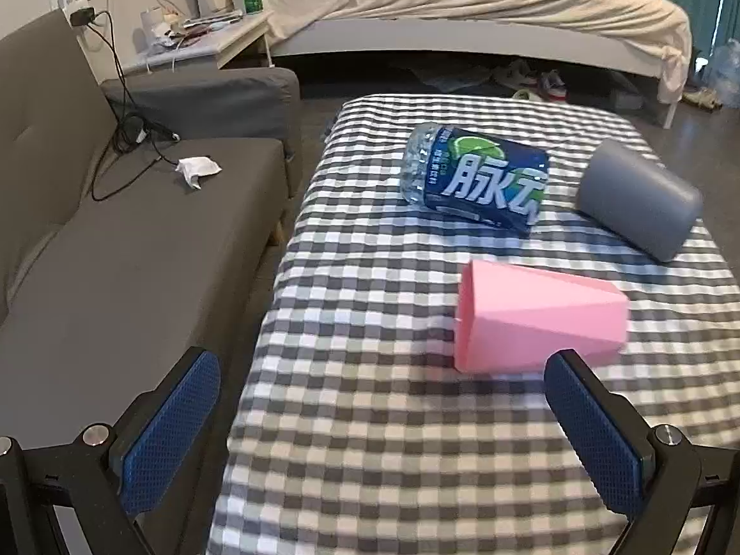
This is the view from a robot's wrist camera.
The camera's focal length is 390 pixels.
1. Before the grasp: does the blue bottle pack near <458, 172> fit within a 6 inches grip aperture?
Yes
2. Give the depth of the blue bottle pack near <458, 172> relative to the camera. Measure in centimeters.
28.3 centimeters
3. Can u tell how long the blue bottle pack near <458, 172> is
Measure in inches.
4.2 inches
